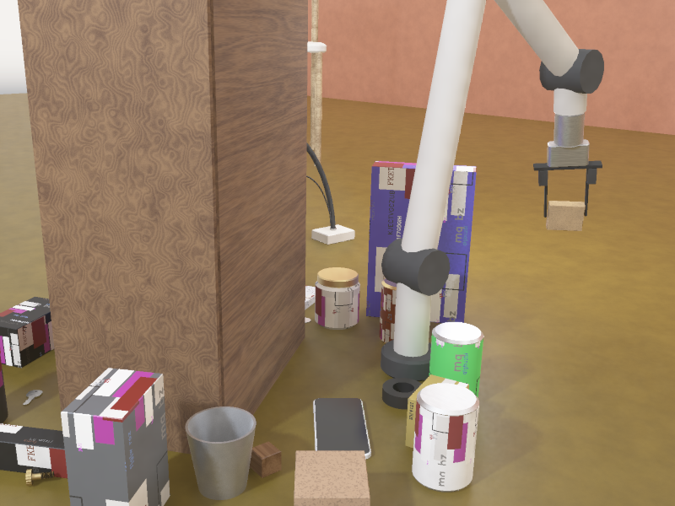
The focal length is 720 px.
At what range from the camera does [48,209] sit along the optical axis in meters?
0.86

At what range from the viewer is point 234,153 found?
84.9 cm

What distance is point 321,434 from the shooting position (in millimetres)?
953

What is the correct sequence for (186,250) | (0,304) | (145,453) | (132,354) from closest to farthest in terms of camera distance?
1. (145,453)
2. (186,250)
3. (132,354)
4. (0,304)

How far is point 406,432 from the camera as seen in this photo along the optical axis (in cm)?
94.0

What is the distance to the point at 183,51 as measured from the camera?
2.509 ft

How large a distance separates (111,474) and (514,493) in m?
0.46

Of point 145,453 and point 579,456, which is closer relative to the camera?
point 145,453

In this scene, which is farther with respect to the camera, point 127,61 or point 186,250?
point 186,250

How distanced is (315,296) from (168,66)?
0.62 metres

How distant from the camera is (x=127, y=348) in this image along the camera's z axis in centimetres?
89.2

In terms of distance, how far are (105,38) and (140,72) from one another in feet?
0.17

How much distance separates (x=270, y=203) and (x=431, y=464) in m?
0.41

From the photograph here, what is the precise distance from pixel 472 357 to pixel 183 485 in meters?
0.43

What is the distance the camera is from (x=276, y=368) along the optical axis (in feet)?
3.63

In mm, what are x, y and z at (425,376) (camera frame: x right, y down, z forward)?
(138, 193, 1118)

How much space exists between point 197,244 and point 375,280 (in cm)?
56.8

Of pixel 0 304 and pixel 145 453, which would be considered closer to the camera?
pixel 145 453

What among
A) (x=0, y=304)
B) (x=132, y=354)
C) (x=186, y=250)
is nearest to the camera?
(x=186, y=250)

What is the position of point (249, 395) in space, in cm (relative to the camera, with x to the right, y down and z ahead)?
(-12.2, 19.7, 98.8)

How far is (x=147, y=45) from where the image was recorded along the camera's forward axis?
0.77m

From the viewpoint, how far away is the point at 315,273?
159.6 cm

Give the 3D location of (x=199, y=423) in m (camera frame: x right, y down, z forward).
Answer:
(-0.165, 0.204, 0.856)
